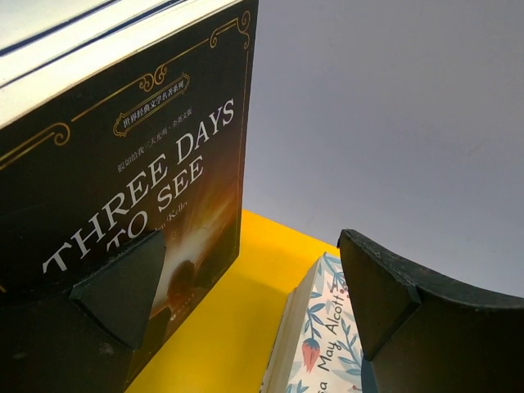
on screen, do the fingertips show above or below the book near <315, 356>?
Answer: Above.
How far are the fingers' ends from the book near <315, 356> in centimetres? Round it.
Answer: 9 cm.
